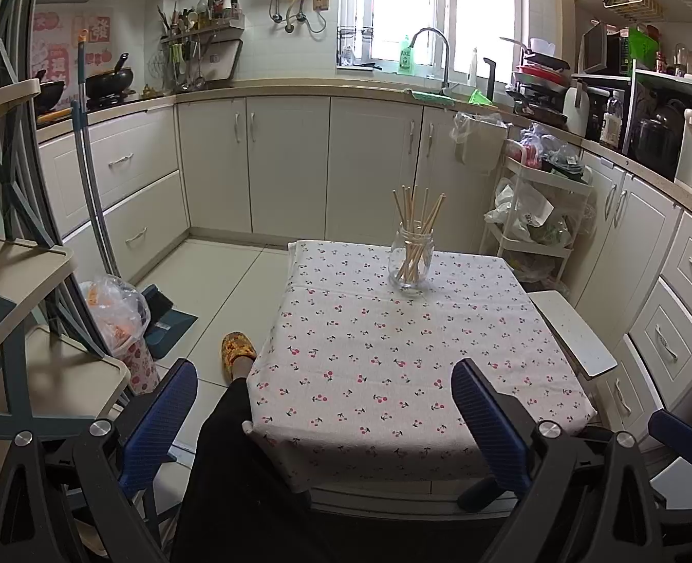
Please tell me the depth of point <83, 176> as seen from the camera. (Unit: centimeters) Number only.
58
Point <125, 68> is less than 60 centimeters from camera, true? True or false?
False
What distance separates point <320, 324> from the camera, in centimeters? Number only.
53
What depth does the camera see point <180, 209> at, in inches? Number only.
57
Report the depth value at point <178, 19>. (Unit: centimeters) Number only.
120
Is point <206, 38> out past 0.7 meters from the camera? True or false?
True
